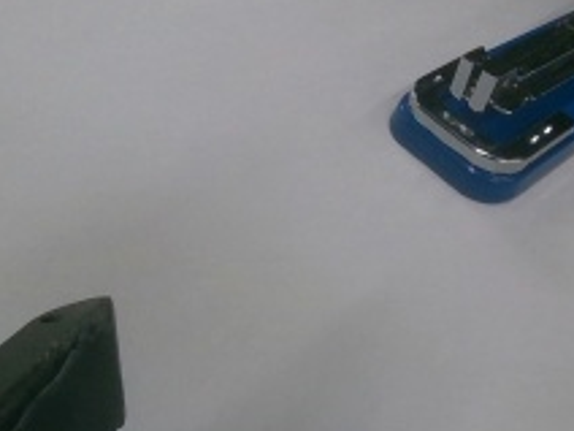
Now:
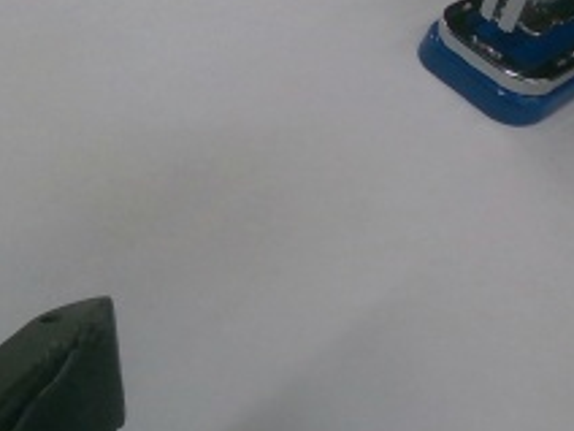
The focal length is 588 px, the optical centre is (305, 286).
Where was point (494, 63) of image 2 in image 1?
[465, 142]
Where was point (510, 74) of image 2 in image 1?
[481, 153]
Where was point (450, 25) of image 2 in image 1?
[421, 100]
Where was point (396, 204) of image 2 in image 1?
[366, 295]
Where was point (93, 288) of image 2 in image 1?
hidden
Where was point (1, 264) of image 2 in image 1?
out of view
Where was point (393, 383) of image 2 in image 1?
out of view
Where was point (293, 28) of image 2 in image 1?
[262, 101]
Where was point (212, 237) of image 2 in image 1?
[174, 339]
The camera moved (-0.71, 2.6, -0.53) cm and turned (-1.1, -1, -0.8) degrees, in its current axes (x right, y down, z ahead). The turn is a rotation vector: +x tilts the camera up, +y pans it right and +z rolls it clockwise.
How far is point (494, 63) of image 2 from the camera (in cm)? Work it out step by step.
Match in image 1: (465, 142)
Lens distortion: small
With the camera's turn undone = (465, 142) rotated by (1.1, 1, 0.8) degrees = (479, 132)
Shift in y = 132 − 63 = 69 px
Pixels from centre = 132 − 286 = -154 px
Depth = (focal length × move down − pixels from centre × move ahead) ÷ shift = (588 × 2.6 − (-154) × (-0.53)) ÷ 69 = (1528.8 − 81.62) ÷ 69 = 1447.18 ÷ 69 = 21.0 cm
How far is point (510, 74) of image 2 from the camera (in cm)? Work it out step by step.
Match in image 1: (481, 153)
Lens distortion: small
With the camera's turn undone = (481, 153) rotated by (1.1, 1, 0.8) degrees = (495, 143)
Shift in y = 143 − 74 = 69 px
Pixels from centre = 143 − 286 = -143 px
Depth = (focal length × move down − pixels from centre × move ahead) ÷ shift = (588 × 2.6 − (-143) × (-0.53)) ÷ 69 = (1528.8 − 75.79) ÷ 69 = 1453.01 ÷ 69 = 21.1 cm
